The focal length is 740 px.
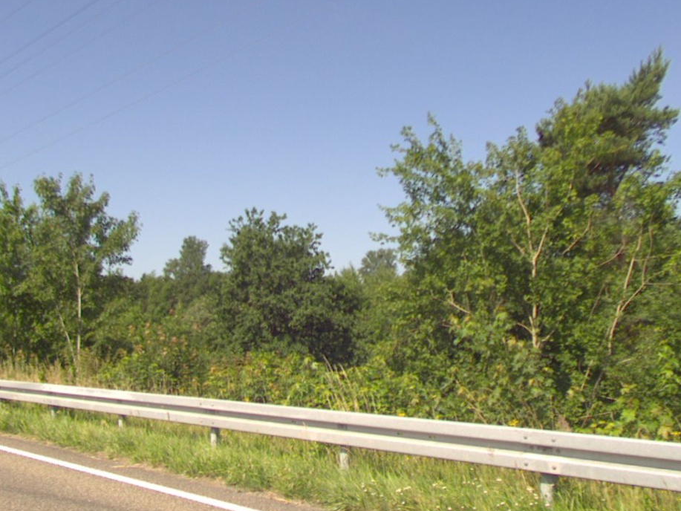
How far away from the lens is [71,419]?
10405mm

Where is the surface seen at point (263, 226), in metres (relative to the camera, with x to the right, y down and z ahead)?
(-3.99, -1.39, 37.94)

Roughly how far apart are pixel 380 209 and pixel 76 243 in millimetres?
11846

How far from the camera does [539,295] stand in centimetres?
1398

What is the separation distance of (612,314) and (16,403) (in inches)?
399

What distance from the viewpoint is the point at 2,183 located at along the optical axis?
2301cm

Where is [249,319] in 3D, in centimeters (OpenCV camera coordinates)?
(-446, 304, 3567)

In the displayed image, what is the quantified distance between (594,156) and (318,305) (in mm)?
22450

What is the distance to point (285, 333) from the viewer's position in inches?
1493

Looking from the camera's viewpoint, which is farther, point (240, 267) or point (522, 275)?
point (240, 267)

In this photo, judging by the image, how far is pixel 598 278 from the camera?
13.8 meters

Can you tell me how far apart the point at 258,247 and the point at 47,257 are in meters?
17.1

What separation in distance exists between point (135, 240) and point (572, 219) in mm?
13849

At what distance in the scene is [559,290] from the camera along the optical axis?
12925mm

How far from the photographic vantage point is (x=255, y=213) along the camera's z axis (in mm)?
39176

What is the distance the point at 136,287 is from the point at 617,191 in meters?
14.9

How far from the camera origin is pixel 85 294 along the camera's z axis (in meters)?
22.0

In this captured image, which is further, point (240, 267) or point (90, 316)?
point (240, 267)

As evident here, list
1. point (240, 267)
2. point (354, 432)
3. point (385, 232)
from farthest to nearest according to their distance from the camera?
point (240, 267)
point (385, 232)
point (354, 432)

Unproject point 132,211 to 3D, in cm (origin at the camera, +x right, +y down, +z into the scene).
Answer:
(-658, -136, 2317)

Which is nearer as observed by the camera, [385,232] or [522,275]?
[385,232]

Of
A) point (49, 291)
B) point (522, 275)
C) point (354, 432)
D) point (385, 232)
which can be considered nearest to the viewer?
point (354, 432)

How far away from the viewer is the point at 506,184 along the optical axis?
14.8 m
